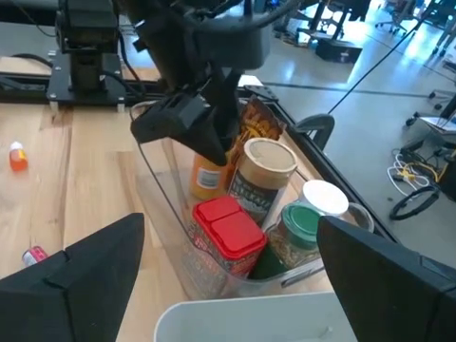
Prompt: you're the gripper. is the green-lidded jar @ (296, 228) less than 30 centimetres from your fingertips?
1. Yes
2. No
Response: 1

